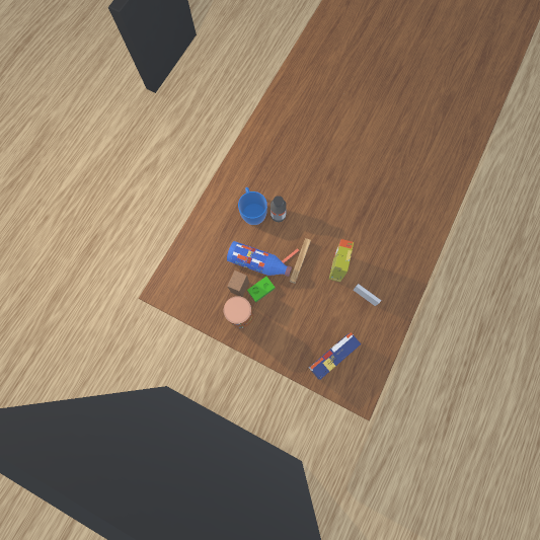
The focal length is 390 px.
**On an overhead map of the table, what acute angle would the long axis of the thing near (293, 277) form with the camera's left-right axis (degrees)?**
69

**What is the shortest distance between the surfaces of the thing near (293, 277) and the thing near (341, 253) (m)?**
0.08

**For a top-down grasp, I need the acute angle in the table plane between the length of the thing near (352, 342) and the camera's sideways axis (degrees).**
39

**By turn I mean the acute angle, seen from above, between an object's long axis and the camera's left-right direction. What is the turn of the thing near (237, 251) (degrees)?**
20

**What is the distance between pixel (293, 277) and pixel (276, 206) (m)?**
0.21

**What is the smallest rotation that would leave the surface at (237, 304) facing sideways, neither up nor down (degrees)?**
90

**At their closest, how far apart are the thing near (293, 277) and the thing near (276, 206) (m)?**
0.09

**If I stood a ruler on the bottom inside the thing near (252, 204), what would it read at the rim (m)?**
0.07

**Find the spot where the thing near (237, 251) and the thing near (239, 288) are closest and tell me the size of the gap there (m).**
0.03

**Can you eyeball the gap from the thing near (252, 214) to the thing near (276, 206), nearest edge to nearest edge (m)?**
0.01

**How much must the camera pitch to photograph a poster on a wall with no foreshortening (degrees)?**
76

